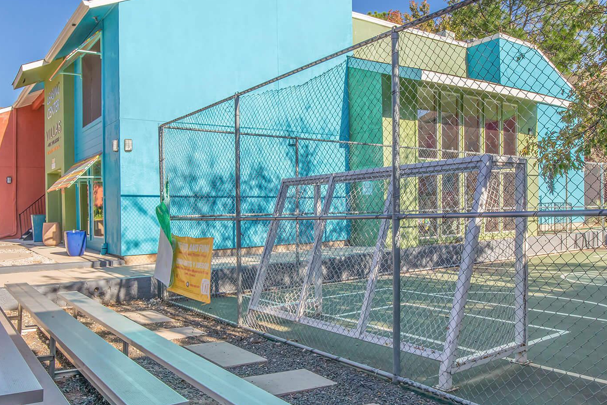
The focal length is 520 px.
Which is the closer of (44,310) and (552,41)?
(44,310)

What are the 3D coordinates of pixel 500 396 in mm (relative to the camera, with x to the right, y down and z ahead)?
(1424, 1422, 3792)

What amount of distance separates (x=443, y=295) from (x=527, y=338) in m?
3.27

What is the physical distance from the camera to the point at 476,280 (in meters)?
9.67

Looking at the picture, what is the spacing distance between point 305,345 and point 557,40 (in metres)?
4.22

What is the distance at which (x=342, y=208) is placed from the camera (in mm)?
12888

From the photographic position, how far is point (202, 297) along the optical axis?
5995mm

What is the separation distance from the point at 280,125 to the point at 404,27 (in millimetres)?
9400

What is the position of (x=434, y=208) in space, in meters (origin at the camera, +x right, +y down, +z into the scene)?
(3.11, 0.19, 12.83)

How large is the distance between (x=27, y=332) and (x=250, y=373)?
2.90 meters

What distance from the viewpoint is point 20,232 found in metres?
19.1

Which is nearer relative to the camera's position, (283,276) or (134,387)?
(134,387)

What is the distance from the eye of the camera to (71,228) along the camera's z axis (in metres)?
15.0

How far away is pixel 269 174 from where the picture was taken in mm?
12957

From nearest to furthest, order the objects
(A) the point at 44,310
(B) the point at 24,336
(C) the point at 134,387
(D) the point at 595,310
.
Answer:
(C) the point at 134,387 → (A) the point at 44,310 → (B) the point at 24,336 → (D) the point at 595,310

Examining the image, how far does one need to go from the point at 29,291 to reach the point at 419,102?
36.6ft

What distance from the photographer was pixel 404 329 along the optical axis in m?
6.15

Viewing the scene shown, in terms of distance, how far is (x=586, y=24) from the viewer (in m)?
5.35

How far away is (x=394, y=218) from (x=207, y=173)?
28.0 feet

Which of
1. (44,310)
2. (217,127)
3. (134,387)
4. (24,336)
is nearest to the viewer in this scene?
(134,387)

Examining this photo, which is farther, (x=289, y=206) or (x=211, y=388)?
(x=289, y=206)

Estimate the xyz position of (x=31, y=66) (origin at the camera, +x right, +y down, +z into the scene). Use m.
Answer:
(-7.53, -3.75, 14.03)

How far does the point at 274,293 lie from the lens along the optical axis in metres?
7.93
